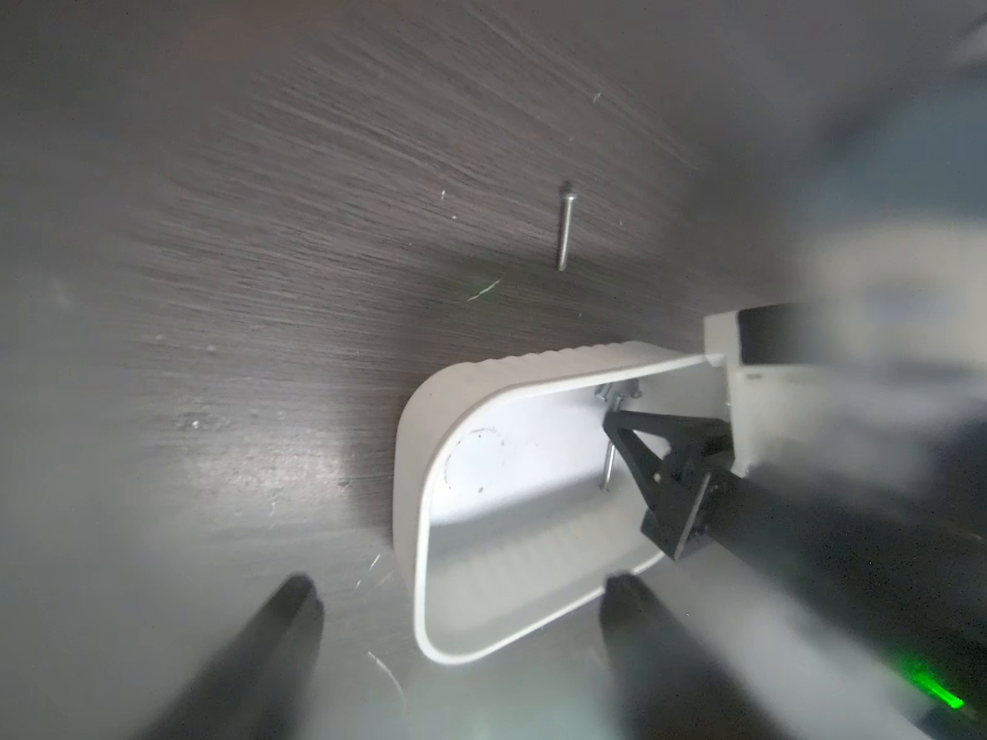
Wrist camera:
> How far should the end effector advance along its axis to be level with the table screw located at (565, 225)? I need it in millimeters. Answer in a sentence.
The remaining forward travel before the fingers are even with the table screw located at (565, 225) is 203 millimeters.
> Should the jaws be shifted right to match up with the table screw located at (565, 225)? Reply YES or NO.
YES
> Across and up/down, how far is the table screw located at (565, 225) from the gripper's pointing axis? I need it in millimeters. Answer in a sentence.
To center the table screw located at (565, 225) on the tool axis, the gripper moves 71 millimeters to the right and 45 millimeters up.
